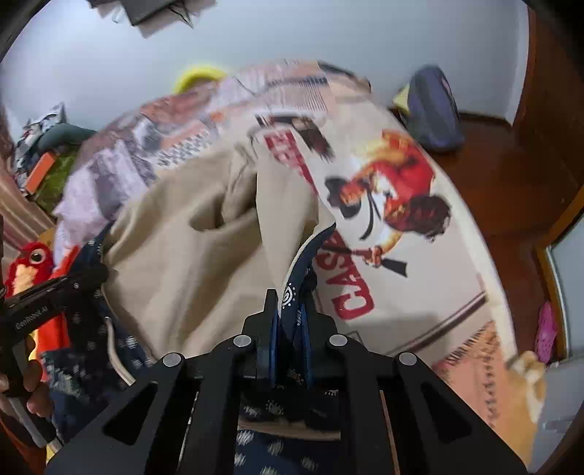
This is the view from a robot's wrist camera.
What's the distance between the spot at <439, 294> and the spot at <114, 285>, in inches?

12.0 inches

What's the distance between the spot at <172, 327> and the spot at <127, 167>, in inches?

15.2 inches

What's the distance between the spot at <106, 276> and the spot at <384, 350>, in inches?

9.9 inches

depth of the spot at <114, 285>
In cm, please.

15.9 centimetres

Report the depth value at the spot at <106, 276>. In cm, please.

15.8 centimetres

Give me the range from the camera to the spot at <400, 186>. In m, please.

0.248 metres

